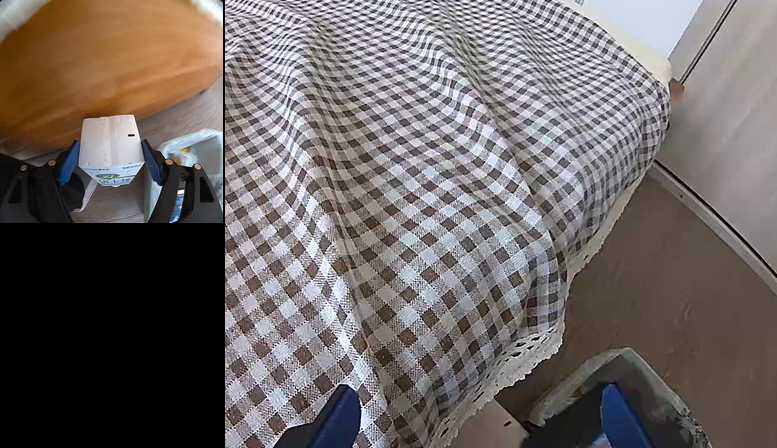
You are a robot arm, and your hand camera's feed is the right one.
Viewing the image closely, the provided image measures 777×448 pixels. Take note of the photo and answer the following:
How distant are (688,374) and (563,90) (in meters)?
0.694

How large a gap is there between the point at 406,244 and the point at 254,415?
0.101 meters

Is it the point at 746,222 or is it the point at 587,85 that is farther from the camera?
the point at 746,222

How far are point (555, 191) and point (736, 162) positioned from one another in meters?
0.982

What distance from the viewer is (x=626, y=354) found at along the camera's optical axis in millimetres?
478

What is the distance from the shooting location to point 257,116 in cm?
19.9

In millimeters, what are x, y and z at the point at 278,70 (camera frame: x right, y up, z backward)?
(-161, 122, -233)

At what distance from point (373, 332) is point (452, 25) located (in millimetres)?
304

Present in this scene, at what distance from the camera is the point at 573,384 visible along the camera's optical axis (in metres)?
0.422

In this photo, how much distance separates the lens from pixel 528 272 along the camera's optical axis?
19.1 centimetres

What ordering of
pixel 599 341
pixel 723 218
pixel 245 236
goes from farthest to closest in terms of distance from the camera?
pixel 723 218 > pixel 599 341 > pixel 245 236

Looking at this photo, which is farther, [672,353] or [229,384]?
[672,353]

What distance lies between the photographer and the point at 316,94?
205 mm

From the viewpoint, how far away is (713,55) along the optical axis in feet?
2.725

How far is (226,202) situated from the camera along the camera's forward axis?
0.156m

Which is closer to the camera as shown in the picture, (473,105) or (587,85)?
(473,105)

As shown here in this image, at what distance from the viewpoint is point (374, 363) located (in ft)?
0.429

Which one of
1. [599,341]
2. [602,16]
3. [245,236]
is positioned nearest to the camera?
[245,236]

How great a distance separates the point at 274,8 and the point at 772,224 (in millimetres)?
1255

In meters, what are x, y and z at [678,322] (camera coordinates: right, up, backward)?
(0.420, -0.215, -0.801)

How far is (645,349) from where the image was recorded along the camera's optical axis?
727mm

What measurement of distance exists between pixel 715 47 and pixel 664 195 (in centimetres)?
48.4

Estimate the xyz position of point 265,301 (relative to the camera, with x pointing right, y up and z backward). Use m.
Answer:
(-0.098, -0.029, -0.134)
